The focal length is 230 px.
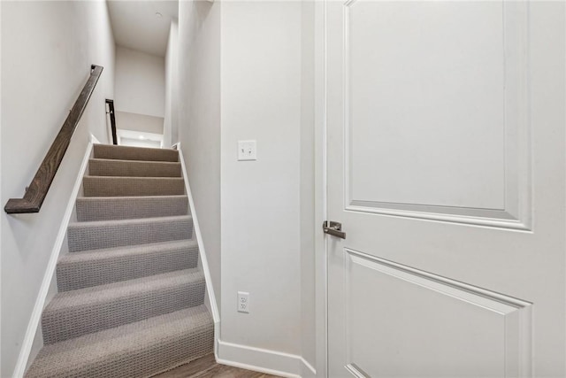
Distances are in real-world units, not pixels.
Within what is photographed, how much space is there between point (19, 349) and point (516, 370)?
1811 millimetres

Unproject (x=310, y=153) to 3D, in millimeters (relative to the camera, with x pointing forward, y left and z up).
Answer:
(1183, -144, 182)

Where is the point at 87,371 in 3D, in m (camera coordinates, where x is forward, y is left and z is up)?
(1.10, 0.94, -0.88)

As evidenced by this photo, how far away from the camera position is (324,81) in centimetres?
108

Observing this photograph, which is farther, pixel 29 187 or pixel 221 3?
pixel 221 3

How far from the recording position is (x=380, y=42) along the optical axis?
33.5 inches

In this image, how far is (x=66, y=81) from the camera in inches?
67.9

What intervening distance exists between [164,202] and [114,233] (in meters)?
0.51

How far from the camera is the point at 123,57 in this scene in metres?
4.84

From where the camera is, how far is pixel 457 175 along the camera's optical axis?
65cm

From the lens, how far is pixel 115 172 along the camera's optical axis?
2428mm

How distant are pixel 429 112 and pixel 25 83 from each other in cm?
178

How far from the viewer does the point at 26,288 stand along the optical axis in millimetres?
1101

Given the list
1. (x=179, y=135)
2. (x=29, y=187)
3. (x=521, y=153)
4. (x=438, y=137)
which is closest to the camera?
(x=521, y=153)

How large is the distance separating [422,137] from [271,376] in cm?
140

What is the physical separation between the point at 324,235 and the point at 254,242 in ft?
1.42

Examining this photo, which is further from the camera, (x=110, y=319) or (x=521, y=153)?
(x=110, y=319)

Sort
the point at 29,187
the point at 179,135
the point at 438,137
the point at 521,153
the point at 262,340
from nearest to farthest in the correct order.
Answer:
1. the point at 521,153
2. the point at 438,137
3. the point at 29,187
4. the point at 262,340
5. the point at 179,135

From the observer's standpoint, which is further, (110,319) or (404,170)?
(110,319)

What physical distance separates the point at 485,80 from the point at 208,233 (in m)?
1.62

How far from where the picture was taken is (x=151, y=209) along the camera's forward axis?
2127mm

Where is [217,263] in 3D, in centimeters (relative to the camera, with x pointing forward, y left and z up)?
(145, 42, -47)

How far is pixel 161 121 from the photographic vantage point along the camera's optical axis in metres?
5.41
